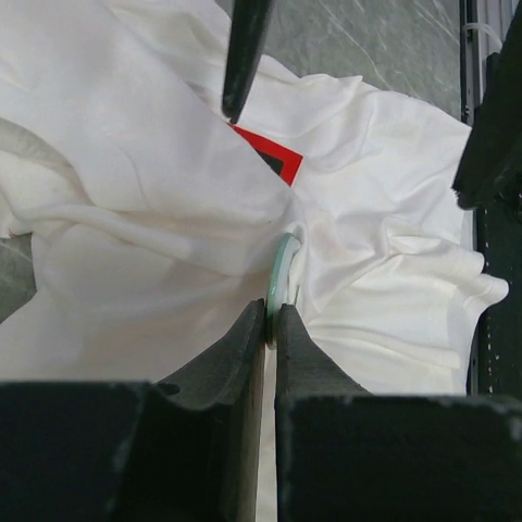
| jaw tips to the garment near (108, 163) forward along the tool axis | 3.4 inches |
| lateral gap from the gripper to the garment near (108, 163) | left: 3.3 inches |
